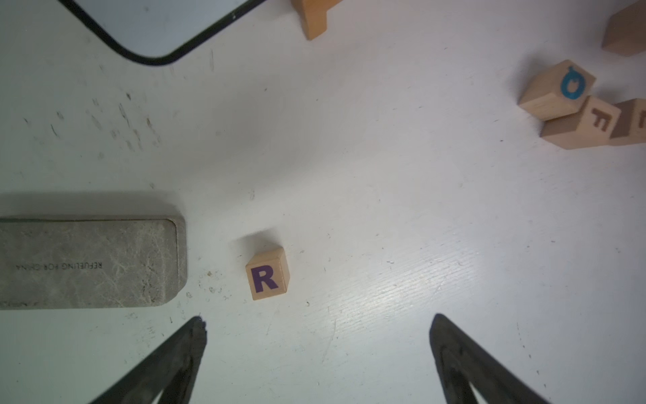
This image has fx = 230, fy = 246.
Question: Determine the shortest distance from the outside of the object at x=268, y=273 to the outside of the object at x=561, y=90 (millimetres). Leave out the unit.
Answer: 244

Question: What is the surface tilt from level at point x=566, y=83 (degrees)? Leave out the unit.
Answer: 2

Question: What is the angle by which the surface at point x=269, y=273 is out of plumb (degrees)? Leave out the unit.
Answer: 89

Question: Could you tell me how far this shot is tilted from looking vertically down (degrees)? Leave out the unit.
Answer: 5

